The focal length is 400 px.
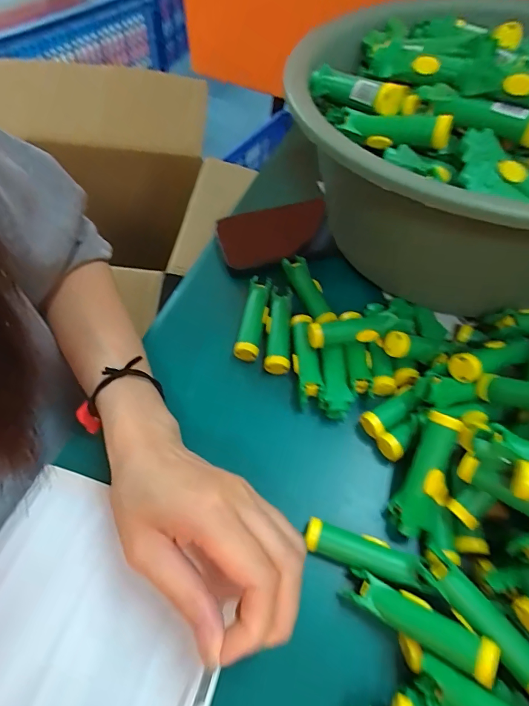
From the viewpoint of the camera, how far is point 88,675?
23.4 centimetres

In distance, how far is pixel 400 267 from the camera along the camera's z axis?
1.147ft

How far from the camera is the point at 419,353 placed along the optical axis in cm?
31.1

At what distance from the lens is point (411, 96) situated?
28.7cm

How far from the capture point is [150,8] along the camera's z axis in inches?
70.72

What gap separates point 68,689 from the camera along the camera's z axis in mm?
232

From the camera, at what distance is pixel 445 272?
1.096ft

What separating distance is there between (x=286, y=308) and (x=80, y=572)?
249 mm

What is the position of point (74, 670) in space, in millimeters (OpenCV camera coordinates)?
(-112, 187, 237)

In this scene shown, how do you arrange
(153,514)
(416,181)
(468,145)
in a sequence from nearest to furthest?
(153,514) → (416,181) → (468,145)

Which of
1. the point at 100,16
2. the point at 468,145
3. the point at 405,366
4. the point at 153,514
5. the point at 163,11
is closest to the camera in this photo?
the point at 153,514

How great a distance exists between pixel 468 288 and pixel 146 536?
317 millimetres

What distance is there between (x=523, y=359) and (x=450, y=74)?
21.2 cm

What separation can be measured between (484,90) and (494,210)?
3.87 inches

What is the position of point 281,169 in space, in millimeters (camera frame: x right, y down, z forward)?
(31, -340, 748)

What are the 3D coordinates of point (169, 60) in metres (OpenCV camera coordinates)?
(-0.506, -1.562, 2.150)

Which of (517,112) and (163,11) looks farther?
(163,11)

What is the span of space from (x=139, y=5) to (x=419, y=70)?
2.12 metres

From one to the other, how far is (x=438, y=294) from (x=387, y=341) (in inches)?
4.33

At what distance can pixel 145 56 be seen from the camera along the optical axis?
5.989 feet

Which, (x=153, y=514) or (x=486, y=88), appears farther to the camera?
(x=486, y=88)

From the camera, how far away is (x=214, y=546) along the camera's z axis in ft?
0.63

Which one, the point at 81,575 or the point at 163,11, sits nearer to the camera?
the point at 81,575
